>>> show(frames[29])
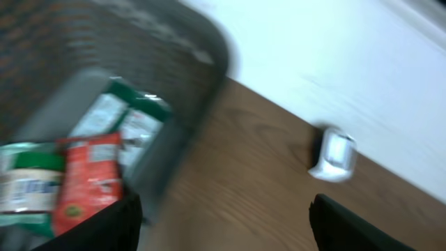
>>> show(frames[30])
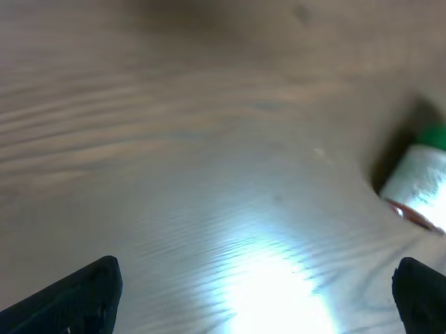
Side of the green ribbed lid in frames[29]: left.
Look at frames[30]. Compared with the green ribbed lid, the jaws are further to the left in the image.
